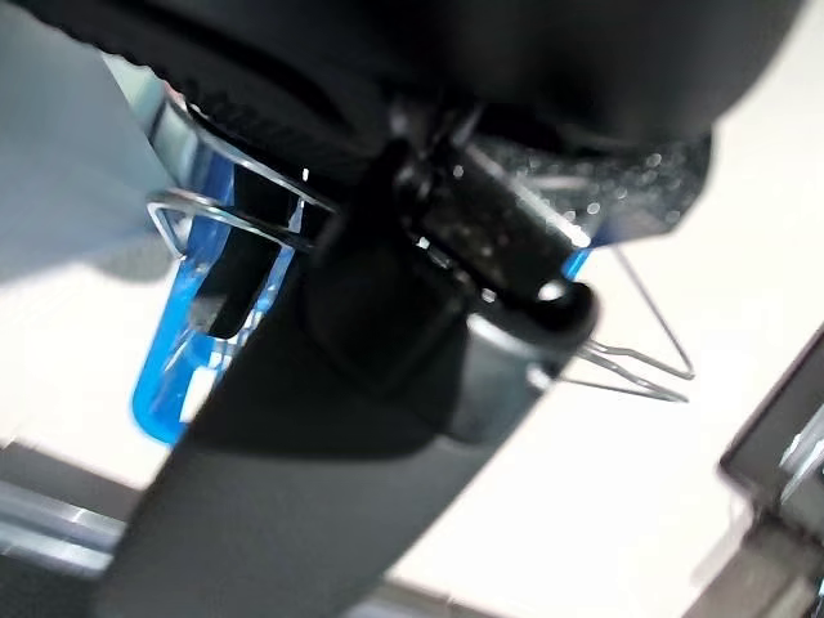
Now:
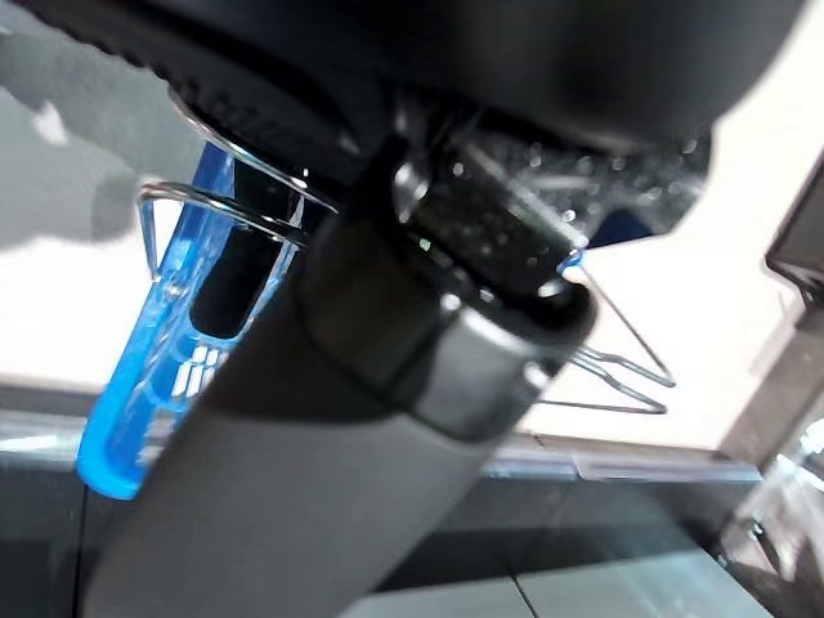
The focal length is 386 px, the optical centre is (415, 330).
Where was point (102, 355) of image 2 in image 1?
[7, 387]
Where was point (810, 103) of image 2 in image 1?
[778, 330]
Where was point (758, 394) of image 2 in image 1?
[697, 599]
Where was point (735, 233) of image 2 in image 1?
[693, 430]
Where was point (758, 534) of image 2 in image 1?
out of view
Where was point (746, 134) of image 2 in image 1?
[713, 343]
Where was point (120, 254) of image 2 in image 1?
[69, 294]
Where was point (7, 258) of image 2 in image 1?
out of view
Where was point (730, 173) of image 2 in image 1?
[694, 374]
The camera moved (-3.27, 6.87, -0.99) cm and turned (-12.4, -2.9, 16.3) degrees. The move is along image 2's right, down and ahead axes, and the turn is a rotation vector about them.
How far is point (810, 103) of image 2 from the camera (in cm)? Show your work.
Match in image 1: (778, 330)
Lens distortion: too large to triangulate
Depth by eye ≈ 78.8 cm
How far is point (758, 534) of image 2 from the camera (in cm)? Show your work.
Match in image 1: out of view, so can't triangulate
Depth by eye ≈ 127.6 cm
